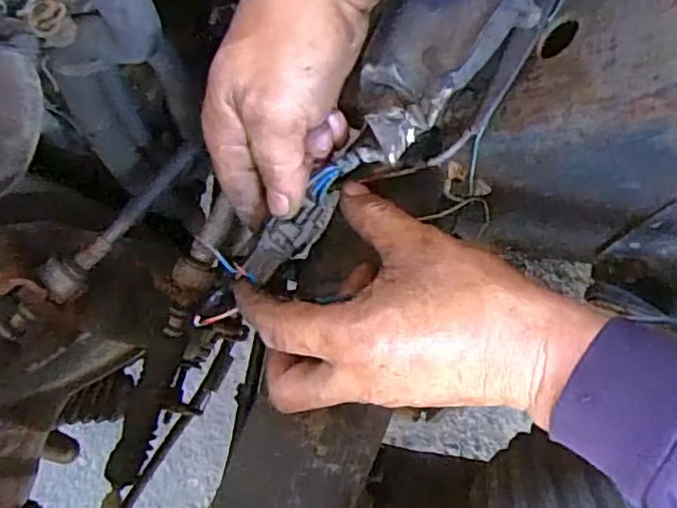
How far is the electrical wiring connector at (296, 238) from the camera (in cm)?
32.6
